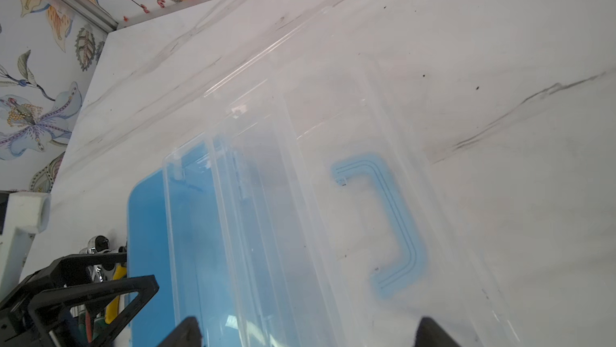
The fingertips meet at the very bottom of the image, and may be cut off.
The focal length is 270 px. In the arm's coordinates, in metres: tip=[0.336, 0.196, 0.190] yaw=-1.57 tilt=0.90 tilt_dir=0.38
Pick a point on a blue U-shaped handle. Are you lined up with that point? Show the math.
Blue U-shaped handle: pixel (395, 277)
Where the gripper would land if lowered straight down: (386, 304)
Gap right in the picture ≈ 0.010 m
Gap up in the picture ≈ 0.022 m
Picture right, in the arm's axes = (cos(yaw), sin(yaw)) = (cos(-1.57), sin(-1.57)) = (0.001, -1.000)
Picture up, in the arm's axes = (-sin(yaw), cos(yaw)) = (1.000, 0.001)
Move = gap right × picture right + gap up × picture up = 0.010 × (0.001, -1.000) + 0.022 × (1.000, 0.001) = (0.022, -0.010) m
Target = tip + move = (0.336, 0.196) + (0.022, -0.010) = (0.358, 0.186) m
Length of the move = √(0.022² + (-0.010)²) = 0.024 m
Lined up (within 0.02 m)? 0.024 ≥ 0.02, so no
